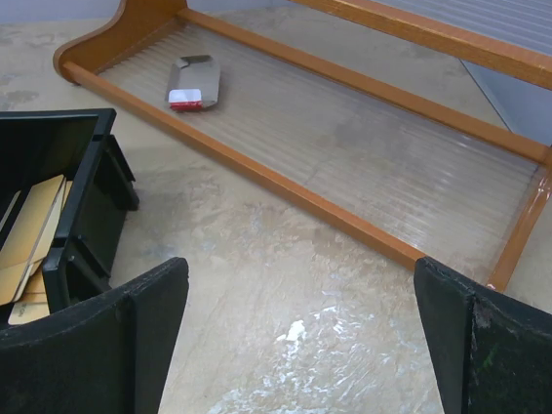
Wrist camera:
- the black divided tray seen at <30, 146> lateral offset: 212 millimeters left
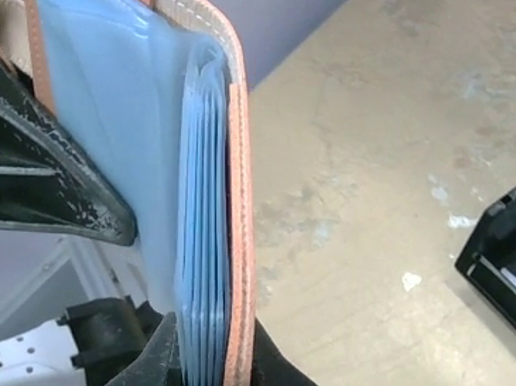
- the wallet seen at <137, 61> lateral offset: 18 millimeters left
